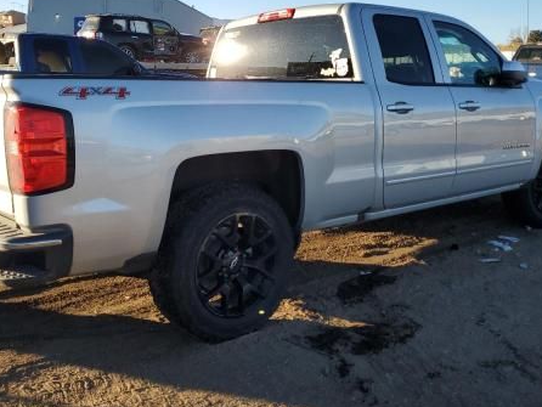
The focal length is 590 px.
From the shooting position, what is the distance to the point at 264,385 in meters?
3.04

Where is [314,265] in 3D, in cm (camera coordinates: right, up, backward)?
(35, -50, -482)

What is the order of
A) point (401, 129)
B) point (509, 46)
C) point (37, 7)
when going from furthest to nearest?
point (509, 46)
point (37, 7)
point (401, 129)

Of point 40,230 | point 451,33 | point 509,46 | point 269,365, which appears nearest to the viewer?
point 40,230

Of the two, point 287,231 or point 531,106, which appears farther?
point 531,106

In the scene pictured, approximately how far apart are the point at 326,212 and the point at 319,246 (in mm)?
1476

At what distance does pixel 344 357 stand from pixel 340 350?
79 millimetres

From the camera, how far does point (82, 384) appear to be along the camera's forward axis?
3.01 metres

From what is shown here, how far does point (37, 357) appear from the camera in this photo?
3.26 meters

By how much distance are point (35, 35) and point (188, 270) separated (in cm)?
678

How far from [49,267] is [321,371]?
149 centimetres

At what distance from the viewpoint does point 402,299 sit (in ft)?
13.6

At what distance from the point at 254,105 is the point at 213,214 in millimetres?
679

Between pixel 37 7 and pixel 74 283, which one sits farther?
pixel 37 7

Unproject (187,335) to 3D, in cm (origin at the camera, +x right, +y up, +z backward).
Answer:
(-50, -79, -355)

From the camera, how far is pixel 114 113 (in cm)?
278

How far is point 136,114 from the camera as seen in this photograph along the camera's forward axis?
286 centimetres

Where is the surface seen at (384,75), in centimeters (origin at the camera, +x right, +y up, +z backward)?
(81, 91, -422)

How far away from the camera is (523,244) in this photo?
5462mm

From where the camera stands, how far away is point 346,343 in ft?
11.5

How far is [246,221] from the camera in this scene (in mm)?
3460

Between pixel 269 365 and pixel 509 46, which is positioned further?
pixel 509 46

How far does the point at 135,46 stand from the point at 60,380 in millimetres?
19596
